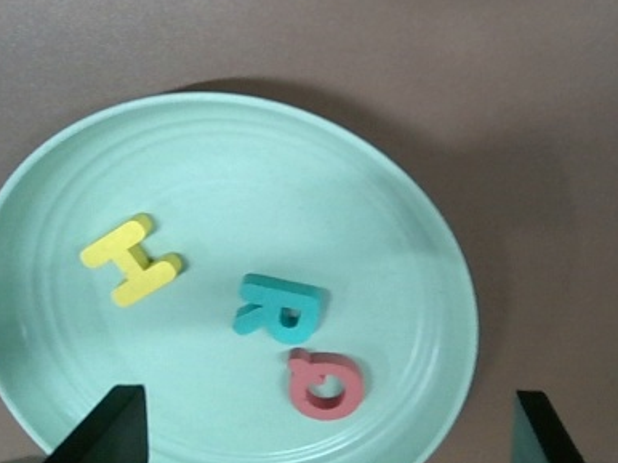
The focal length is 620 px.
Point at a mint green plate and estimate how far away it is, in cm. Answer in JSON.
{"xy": [253, 186], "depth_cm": 24.7}
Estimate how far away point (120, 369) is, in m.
0.28
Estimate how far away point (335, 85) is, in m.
0.24
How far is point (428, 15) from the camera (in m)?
0.23
